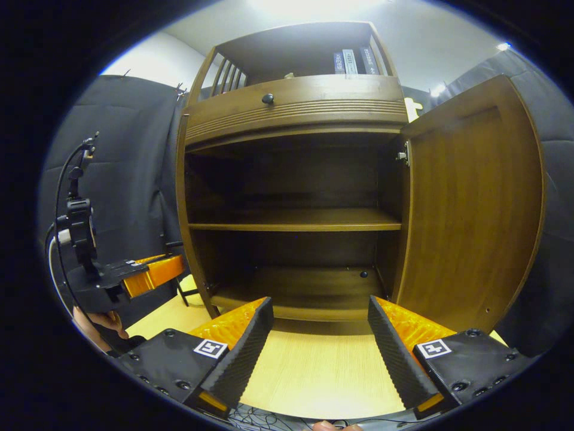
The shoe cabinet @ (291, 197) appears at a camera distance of 63.7 cm.
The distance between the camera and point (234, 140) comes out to 32.8 cm.
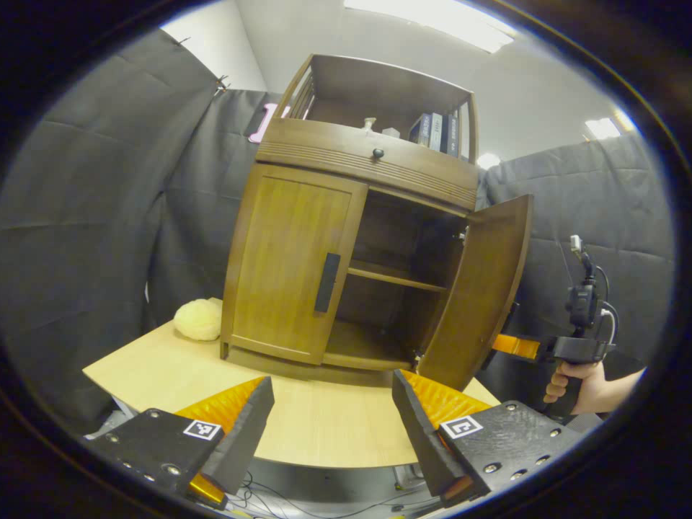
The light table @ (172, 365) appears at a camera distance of 43.4 cm.
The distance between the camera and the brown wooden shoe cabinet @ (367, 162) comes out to 52.3 cm.
